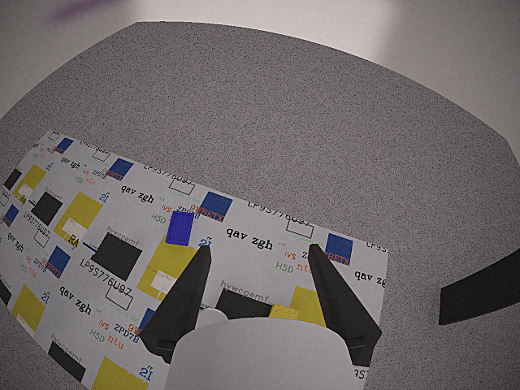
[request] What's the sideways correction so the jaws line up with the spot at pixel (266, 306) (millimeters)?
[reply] Looks like 17mm right.
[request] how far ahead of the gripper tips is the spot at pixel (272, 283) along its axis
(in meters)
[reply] Close to 0.286m.
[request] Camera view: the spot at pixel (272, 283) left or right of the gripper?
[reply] right
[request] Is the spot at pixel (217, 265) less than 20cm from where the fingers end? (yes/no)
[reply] no
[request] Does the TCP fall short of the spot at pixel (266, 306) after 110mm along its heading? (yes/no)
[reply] yes
